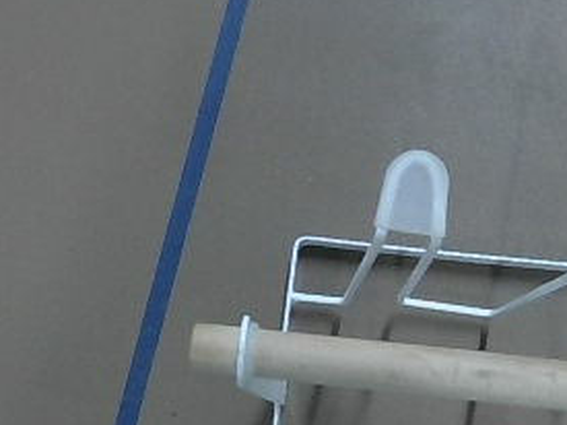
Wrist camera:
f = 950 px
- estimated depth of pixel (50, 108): 47 cm
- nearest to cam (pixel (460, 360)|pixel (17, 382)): pixel (460, 360)
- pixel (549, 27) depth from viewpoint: 45 cm
